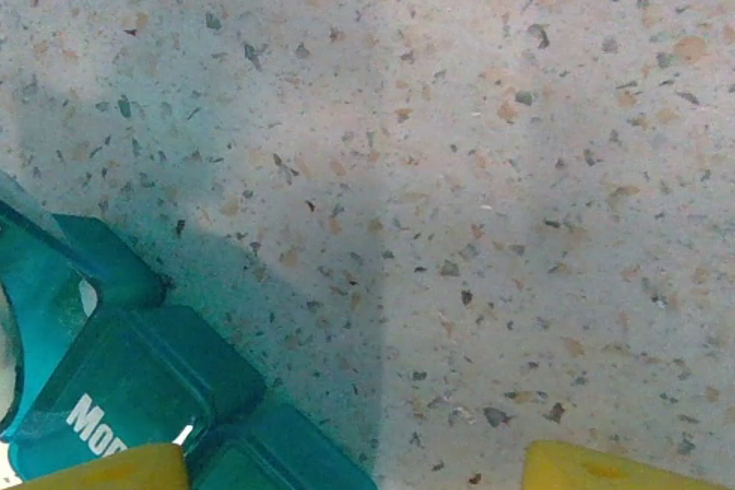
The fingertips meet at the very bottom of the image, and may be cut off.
1. how far till the fingertips are even with the containers at (208, 444)
0.5 cm
2. teleop check: sideways distance from claw to the containers at (208, 444)?
[A] right by 2.4 cm
[B] left by 2.4 cm
B
